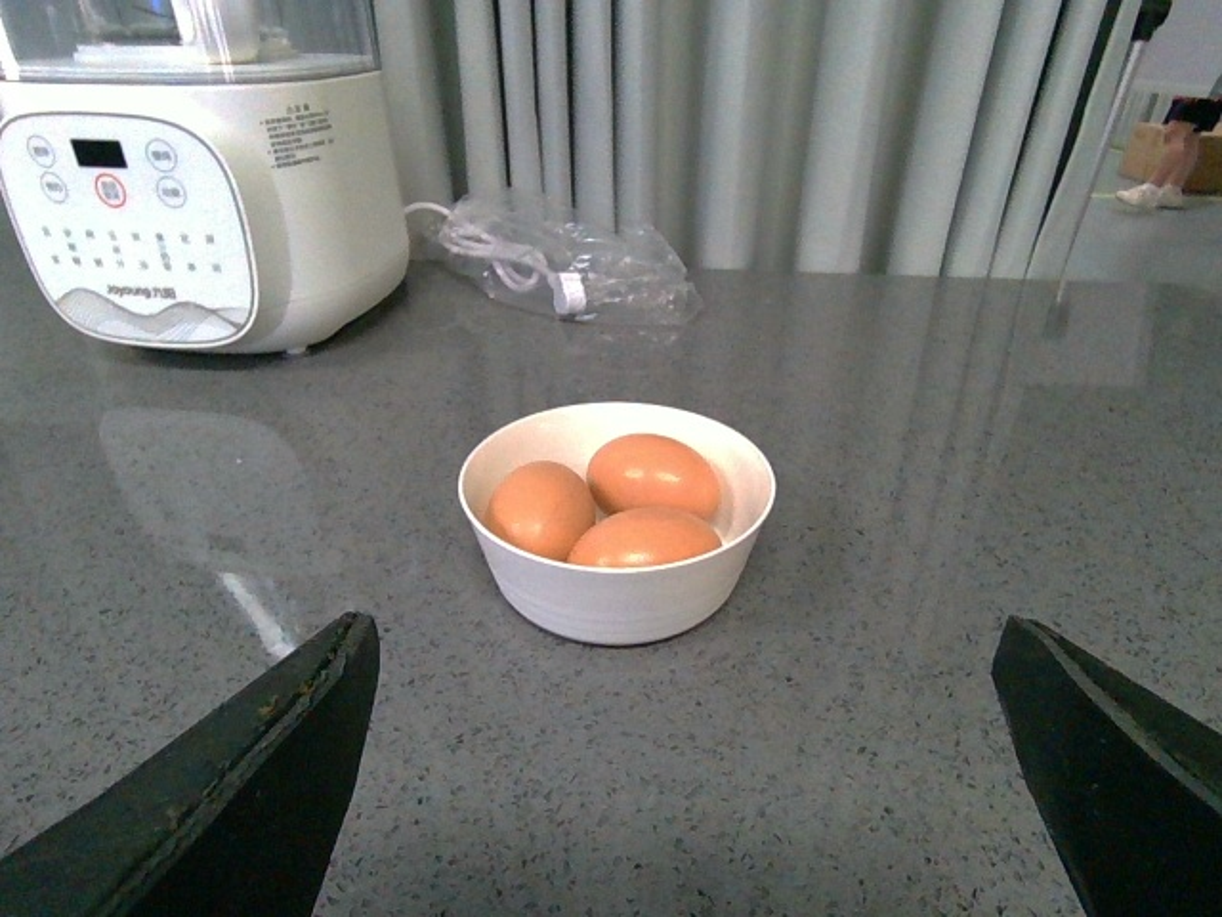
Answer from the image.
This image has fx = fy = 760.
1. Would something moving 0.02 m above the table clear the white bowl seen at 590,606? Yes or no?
No.
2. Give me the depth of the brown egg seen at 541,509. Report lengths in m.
0.276
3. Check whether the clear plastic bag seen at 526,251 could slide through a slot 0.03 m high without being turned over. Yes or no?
No.
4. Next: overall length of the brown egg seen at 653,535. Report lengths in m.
0.046
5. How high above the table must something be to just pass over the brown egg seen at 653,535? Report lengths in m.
0.044
